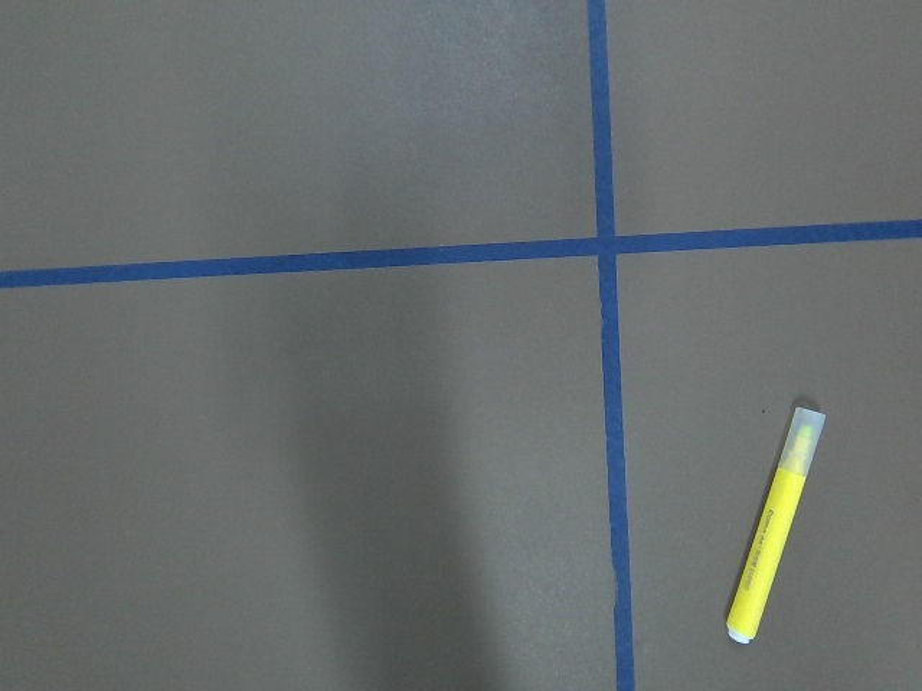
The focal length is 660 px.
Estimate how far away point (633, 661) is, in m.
0.379
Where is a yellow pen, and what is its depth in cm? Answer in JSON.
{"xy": [777, 527], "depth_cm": 36.3}
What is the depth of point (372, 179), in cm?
38.5
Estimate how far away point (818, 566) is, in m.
0.371
